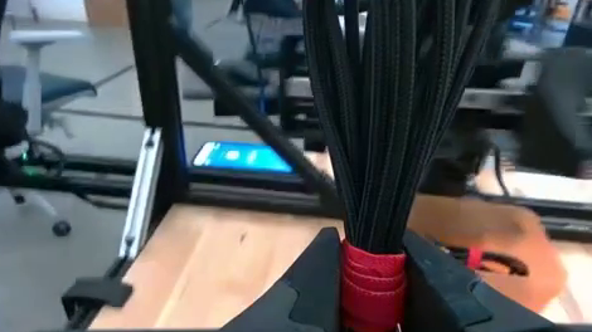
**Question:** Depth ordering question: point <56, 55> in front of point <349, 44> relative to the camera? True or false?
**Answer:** False

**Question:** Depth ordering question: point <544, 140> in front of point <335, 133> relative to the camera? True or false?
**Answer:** False

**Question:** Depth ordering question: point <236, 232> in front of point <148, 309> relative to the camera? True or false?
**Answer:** False

